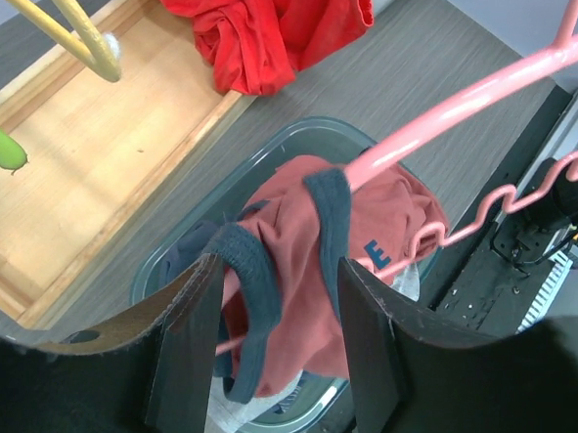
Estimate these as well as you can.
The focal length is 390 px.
Next: the bin @ [220, 204] or the navy-edged strap @ [327, 225], which is closer to the camera?

navy-edged strap

What's the camera's distance to pixel [375, 303], in centimeters? Number only.

9.4

Is it more than 22 centimeters from the camera to pixel [198, 175]? Write 1 for yes and 0 for no.

1

Distance of pixel [551, 83] from the lens, in centimeters? Number only.

67.7

If you measured from the camera, would pixel [135, 322] or pixel [460, 256] be closer?

pixel [135, 322]

How far is pixel [565, 358] from me, looking through this camera, in centimeters? Number only.

3.4

I'd like the distance from the camera to pixel [164, 408]. Report lengths in centimeters. Number only.

7.4

